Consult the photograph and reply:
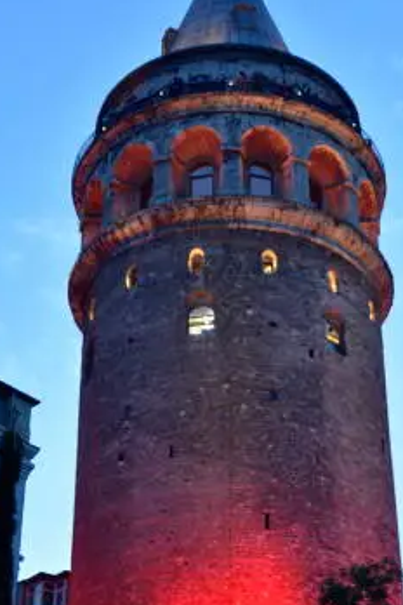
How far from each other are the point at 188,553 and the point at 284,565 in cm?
250

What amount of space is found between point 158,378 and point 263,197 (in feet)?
21.2

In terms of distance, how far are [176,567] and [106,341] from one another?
8.09 metres

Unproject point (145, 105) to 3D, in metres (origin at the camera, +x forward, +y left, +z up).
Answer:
(40.93, 1.79, 6.25)

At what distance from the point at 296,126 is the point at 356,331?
683 cm

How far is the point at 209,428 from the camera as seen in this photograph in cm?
3496

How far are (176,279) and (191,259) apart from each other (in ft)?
2.62

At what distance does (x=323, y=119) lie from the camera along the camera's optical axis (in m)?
41.1

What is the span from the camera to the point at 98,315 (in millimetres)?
39536

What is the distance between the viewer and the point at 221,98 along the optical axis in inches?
1580

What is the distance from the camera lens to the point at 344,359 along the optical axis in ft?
124

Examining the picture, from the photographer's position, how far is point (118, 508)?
35.1 meters

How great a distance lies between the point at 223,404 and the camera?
1389 inches

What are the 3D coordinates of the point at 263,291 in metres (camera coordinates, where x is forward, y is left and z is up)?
(37.43, -1.80, 0.33)

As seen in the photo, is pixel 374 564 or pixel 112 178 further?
pixel 112 178

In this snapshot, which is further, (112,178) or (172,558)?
(112,178)

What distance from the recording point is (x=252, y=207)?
126ft

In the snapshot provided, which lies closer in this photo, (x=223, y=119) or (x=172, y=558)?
(x=172, y=558)

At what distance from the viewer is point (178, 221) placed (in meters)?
38.6

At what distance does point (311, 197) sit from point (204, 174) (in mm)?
3641

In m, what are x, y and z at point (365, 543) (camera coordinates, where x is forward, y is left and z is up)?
(35.29, -4.55, -6.66)
